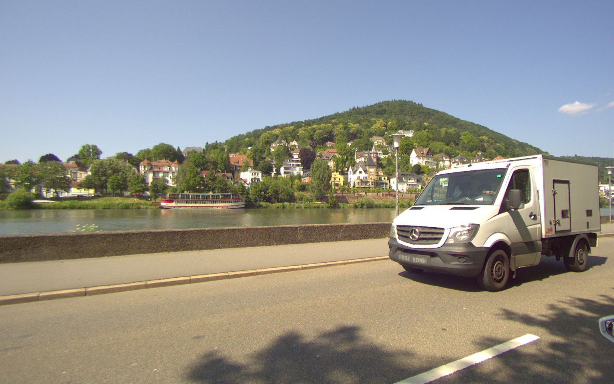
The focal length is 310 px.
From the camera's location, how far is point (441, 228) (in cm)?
618

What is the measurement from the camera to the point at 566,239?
772 centimetres

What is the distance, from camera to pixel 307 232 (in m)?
10.7

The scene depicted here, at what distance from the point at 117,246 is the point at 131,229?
1.64 feet

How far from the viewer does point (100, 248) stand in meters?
7.76

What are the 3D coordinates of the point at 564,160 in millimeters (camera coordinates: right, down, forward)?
(5520, -709, 6812)

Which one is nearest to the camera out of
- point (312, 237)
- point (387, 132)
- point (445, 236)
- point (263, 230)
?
point (445, 236)

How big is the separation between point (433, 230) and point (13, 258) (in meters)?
9.08

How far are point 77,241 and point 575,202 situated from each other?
37.7 ft

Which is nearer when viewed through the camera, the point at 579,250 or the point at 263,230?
the point at 579,250

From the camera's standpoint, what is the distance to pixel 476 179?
7.90 metres

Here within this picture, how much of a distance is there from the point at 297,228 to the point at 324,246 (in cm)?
137

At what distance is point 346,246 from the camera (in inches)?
372

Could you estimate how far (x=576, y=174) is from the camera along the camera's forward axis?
7078mm

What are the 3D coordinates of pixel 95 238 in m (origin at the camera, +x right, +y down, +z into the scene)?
(-5.22, 1.03, 7.69)

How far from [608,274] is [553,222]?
1.51 m

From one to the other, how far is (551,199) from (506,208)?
5.18 feet

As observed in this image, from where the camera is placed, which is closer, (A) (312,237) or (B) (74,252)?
(B) (74,252)

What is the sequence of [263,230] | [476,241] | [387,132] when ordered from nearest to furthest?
[476,241] < [263,230] < [387,132]

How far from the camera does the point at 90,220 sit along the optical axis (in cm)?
860

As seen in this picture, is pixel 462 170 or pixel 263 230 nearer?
pixel 462 170

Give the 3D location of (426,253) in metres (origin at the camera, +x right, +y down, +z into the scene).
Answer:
(2.35, 1.14, 6.31)

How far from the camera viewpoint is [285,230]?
33.8ft
